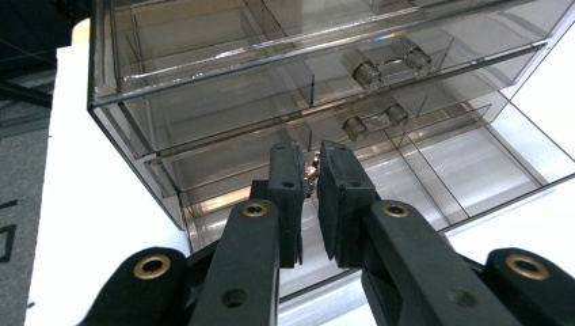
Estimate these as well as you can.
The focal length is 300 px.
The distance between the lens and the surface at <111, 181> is 19.9 centimeters.
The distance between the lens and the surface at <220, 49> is 21.0 centimeters.
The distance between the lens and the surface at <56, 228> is 18.0 centimeters.
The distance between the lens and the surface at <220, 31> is 20.2 centimeters.
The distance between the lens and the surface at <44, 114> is 103.9 centimeters.
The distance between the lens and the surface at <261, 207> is 7.4 centimeters.
